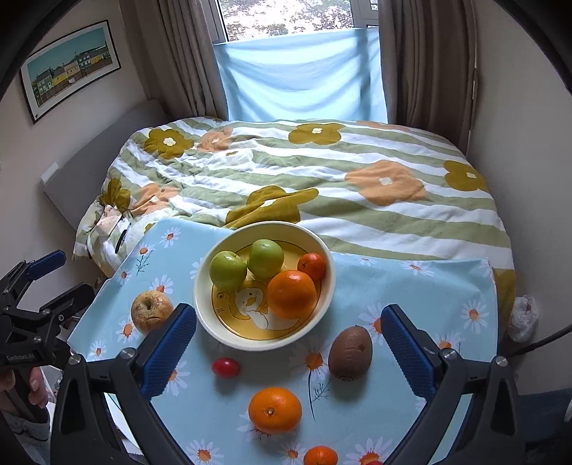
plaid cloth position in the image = no plaid cloth in this image
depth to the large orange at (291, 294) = 24.4 cm
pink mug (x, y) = not visible
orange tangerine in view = yes
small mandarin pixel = (312, 265)
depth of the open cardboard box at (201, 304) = not in this picture
